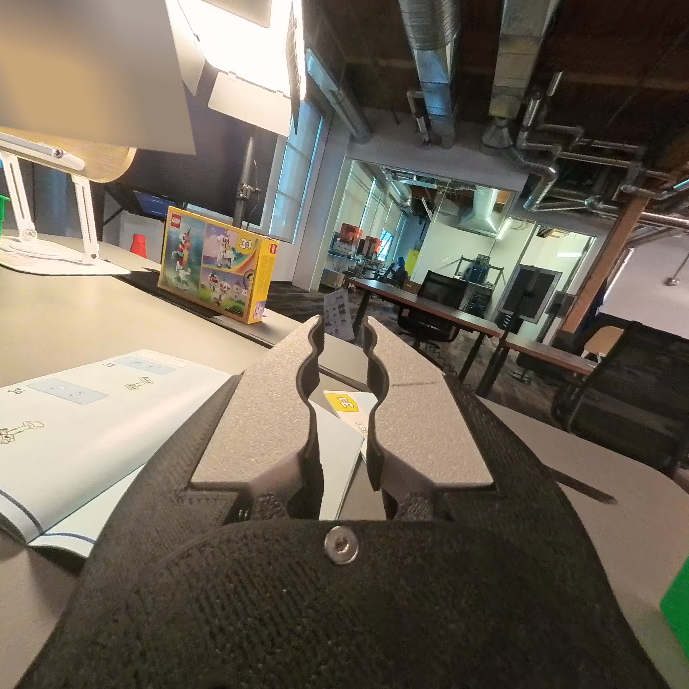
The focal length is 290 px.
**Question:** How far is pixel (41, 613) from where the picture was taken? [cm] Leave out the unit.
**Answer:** 10.8

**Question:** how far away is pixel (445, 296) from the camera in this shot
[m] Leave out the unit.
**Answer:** 3.074

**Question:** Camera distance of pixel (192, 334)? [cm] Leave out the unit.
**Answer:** 37.8

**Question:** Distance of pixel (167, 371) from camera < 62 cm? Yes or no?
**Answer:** Yes.

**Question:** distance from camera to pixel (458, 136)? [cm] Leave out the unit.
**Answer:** 426.2

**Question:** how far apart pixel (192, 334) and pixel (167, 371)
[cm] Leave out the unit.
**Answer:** 12.3

